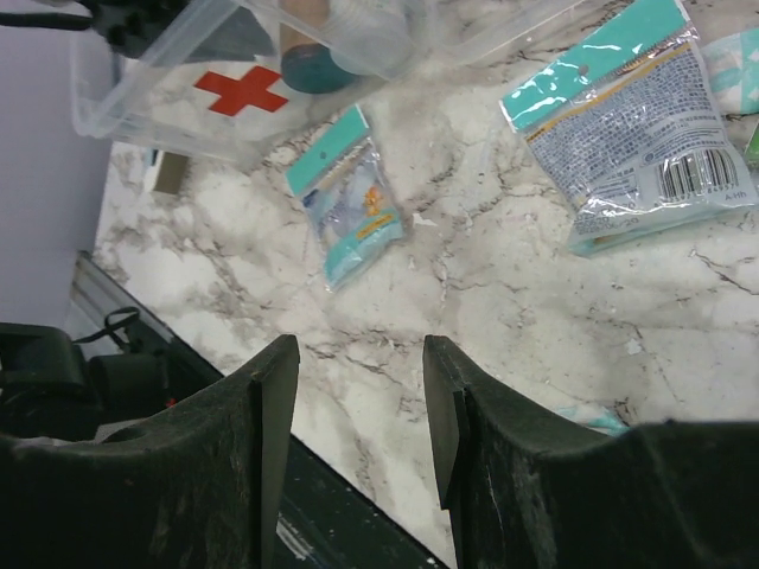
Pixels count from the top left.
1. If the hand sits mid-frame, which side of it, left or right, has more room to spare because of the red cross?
right
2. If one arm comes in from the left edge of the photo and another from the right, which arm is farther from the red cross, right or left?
right
